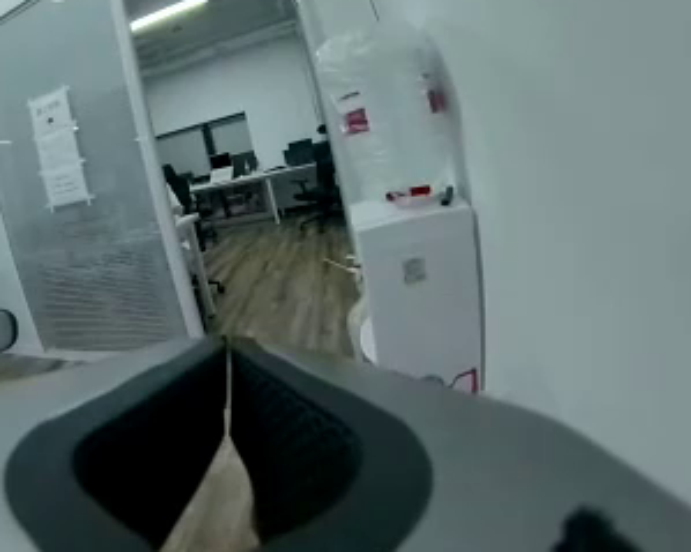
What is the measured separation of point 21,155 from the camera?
4.573 ft

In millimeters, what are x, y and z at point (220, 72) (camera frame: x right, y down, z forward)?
(-1488, -2564, 3723)

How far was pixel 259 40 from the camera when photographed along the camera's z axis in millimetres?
3573

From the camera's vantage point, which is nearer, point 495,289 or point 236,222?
point 495,289

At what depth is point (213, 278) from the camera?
315.4 cm

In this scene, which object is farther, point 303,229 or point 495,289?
point 303,229

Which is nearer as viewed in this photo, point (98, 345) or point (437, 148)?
point (437, 148)

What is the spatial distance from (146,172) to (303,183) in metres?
2.841

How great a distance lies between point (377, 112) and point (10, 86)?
219.7 cm

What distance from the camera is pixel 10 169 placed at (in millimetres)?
1424

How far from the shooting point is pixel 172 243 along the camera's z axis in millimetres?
1626

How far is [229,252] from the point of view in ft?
12.659

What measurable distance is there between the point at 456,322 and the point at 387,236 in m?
0.294

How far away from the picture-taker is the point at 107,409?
6.2 cm

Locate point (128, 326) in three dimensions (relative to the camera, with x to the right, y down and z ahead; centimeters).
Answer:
(-122.2, 36.2, 182.1)

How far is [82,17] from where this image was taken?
1.129 m

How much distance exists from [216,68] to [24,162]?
3.087m

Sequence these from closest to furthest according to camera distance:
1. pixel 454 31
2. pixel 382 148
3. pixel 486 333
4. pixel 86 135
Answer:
1. pixel 454 31
2. pixel 382 148
3. pixel 486 333
4. pixel 86 135

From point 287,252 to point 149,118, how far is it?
225.6cm

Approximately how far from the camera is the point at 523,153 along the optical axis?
551 millimetres

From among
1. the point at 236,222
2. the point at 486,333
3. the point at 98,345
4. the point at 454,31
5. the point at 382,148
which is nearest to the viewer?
the point at 454,31

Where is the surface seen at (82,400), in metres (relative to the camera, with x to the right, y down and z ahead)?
(-0.053, 0.031, 0.062)

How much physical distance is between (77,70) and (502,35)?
1.946 m
